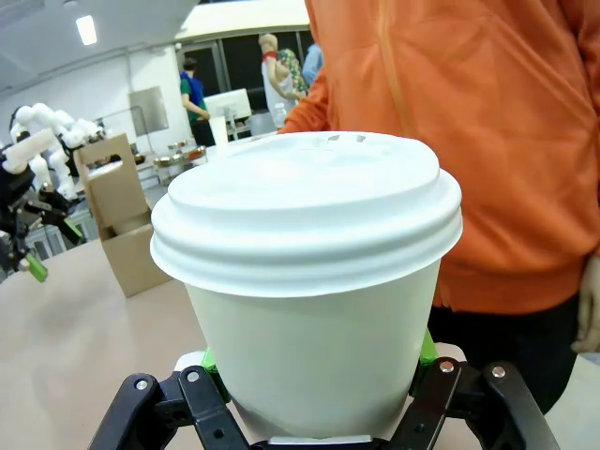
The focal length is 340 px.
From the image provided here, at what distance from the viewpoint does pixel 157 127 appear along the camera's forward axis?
18.867ft

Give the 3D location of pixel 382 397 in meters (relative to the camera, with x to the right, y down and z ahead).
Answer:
(0.024, 0.048, 0.090)

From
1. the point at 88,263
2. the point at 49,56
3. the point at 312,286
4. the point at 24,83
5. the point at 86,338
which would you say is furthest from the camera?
the point at 24,83

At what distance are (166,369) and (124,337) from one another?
10.1cm

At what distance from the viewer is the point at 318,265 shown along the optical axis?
2.39 inches

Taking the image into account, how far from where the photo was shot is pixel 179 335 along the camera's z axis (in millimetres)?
359

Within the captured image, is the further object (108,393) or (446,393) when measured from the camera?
(108,393)

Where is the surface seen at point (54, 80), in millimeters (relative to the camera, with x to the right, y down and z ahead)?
(-4409, -2758, 4541)

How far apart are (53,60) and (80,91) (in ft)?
3.384

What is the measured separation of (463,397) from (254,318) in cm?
6.9

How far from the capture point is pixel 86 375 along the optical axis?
0.306 metres

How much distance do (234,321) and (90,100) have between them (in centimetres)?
665.9

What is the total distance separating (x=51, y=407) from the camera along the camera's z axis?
259 mm

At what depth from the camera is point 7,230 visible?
12.66 inches

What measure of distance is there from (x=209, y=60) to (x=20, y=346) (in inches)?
255.71

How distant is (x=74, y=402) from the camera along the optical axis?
0.877ft

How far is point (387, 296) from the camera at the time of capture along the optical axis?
0.228ft

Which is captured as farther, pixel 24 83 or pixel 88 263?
pixel 24 83

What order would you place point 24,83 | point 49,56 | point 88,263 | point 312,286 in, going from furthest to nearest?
point 24,83
point 49,56
point 88,263
point 312,286

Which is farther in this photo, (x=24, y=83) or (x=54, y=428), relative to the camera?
(x=24, y=83)

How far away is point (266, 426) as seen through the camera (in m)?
0.096

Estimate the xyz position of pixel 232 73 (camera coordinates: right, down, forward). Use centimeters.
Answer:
(-128.2, -304.1, 592.1)

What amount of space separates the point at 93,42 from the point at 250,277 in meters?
5.751
